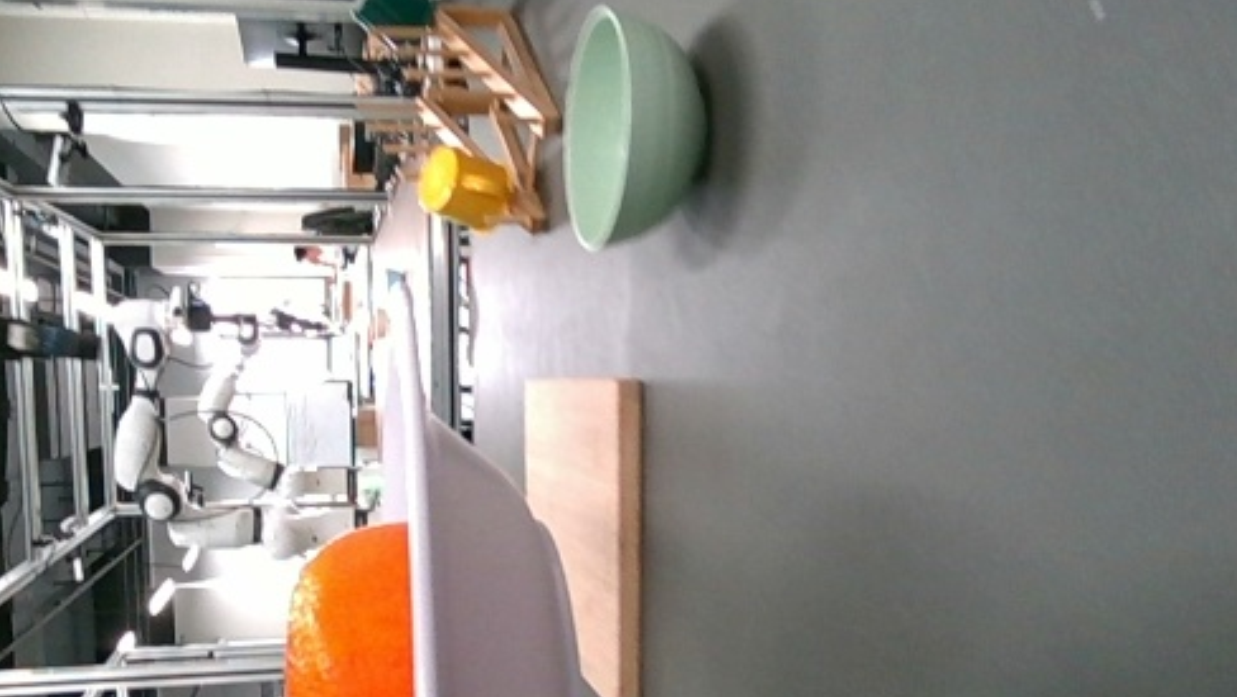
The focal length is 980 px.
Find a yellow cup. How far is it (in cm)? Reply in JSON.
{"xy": [465, 188], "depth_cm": 94.7}
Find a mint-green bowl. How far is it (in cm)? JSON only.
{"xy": [634, 125], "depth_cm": 51.7}
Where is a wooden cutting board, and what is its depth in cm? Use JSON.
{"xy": [584, 424], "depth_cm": 77.1}
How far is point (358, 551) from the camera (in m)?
0.220
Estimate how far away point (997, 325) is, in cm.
31.8
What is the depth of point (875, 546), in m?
0.392
